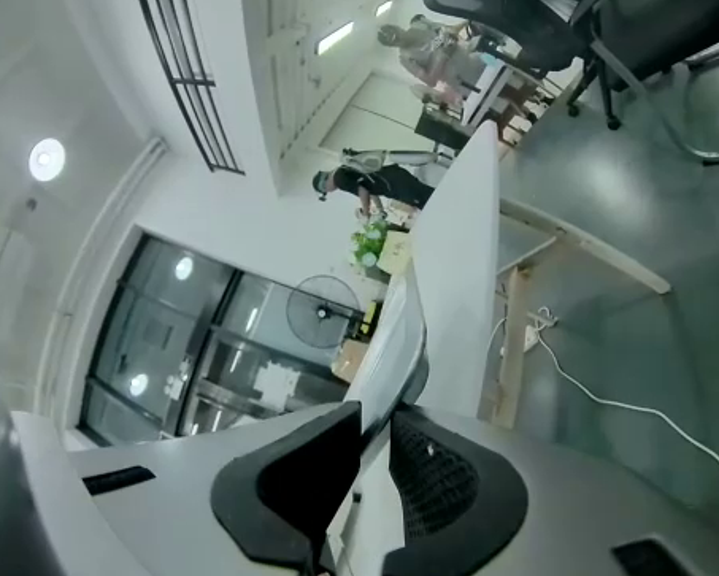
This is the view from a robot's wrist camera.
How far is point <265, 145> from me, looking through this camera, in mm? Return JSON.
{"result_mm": 2436}
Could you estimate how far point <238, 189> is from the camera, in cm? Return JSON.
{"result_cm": 330.3}
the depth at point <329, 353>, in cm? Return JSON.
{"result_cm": 315.5}
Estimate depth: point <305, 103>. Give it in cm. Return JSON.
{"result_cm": 328.6}
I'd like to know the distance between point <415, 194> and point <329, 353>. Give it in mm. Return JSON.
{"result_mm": 2237}
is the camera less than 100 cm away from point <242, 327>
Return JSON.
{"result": false}
